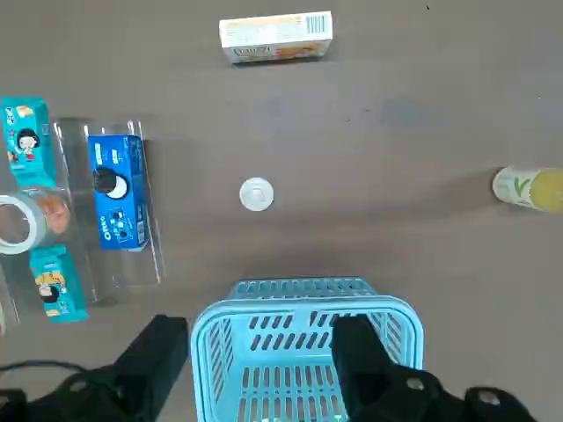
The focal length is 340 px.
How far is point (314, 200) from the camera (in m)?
0.609
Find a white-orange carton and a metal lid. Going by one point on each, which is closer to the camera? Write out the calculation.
White-orange carton: pixel (275, 37), depth ≈ 46.8 cm
Metal lid: pixel (256, 195), depth ≈ 60.5 cm
Depths: 46.8 < 60.5
Closer to the camera: white-orange carton
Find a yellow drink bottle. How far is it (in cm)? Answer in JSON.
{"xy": [527, 188], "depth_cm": 51.5}
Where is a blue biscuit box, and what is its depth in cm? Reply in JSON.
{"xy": [117, 204], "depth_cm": 52.0}
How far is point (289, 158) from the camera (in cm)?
59.5
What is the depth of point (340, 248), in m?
0.625
